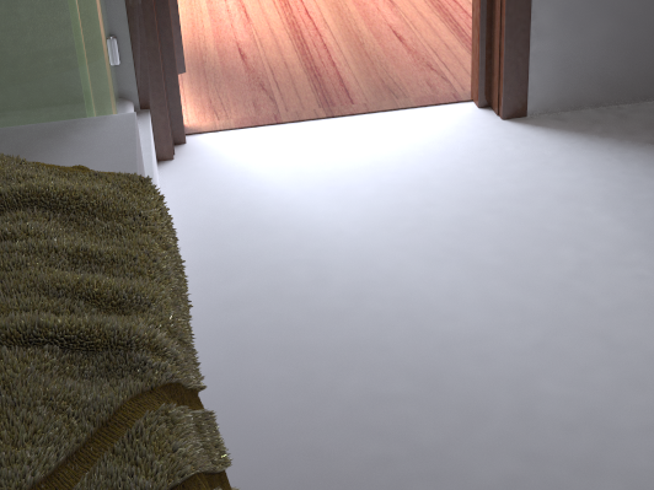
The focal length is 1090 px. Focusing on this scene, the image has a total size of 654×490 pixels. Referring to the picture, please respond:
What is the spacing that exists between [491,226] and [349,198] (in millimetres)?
298

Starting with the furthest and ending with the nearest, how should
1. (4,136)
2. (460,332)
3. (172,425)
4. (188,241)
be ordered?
(188,241) → (460,332) → (4,136) → (172,425)

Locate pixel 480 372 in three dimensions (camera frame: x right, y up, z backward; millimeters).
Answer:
(235, -196, -1714)

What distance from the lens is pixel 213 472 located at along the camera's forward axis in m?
1.04

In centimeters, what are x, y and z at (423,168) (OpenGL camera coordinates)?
(20, 16, -231)

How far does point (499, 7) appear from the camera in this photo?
2388 millimetres

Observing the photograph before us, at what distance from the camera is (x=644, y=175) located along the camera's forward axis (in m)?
2.24

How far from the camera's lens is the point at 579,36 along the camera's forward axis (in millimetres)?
2425

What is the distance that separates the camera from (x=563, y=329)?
5.91 feet

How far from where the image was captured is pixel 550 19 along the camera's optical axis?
7.85 ft

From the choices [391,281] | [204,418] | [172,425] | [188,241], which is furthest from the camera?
[188,241]

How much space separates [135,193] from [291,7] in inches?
82.3

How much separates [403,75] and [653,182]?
761 mm

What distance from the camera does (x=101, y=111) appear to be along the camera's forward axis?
5.02 ft

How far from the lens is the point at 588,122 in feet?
8.08

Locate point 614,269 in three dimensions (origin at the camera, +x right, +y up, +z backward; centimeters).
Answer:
(50, -4, -195)

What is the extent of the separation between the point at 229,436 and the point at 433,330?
1.32ft

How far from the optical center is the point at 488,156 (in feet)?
7.69

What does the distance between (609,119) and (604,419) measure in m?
1.04

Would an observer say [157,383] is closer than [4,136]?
Yes

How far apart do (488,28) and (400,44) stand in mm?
497

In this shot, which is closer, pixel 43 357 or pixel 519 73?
pixel 43 357

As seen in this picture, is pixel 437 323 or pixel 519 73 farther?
pixel 519 73
